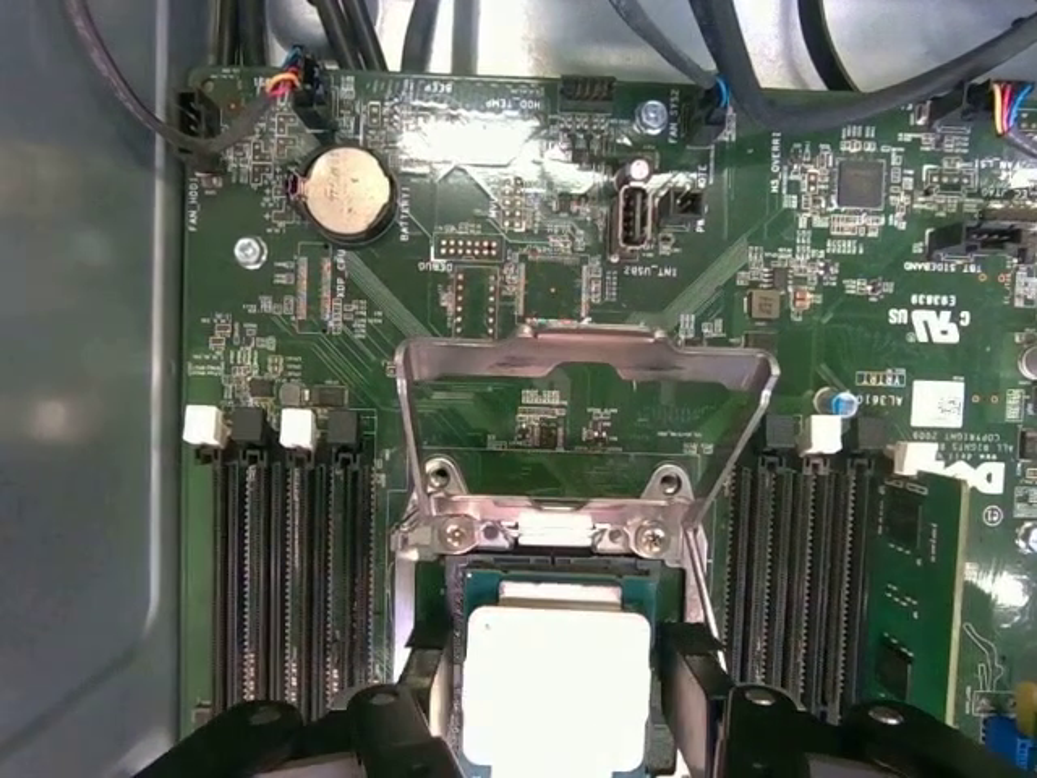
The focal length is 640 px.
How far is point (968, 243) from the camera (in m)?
0.152
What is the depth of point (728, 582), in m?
0.158
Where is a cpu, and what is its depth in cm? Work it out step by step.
Position in the image: (559, 689)
Edges: (462, 678), (650, 682)
Size in the image = sqrt((650 - 462)**2 + (682 - 678)**2) = 188 px
Physical size ~ 4.2 cm
Distance from the camera = focal length * physical size / size in the image = 640 * 4.2 / 188 = 14.3 cm
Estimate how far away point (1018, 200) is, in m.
0.158
